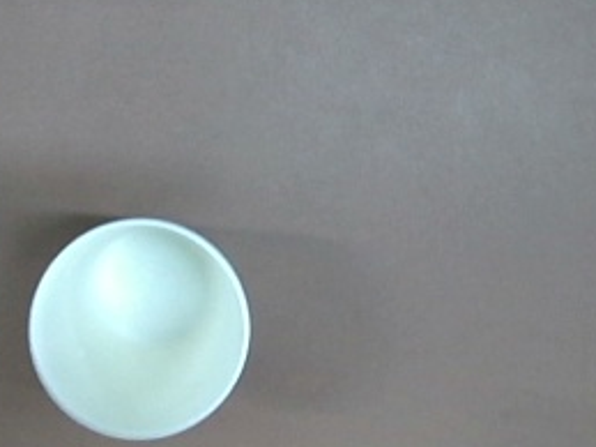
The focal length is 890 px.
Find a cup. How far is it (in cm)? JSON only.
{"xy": [139, 316], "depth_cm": 36.6}
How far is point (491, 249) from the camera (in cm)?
38.3
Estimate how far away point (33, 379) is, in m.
0.387
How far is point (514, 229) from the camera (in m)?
0.383
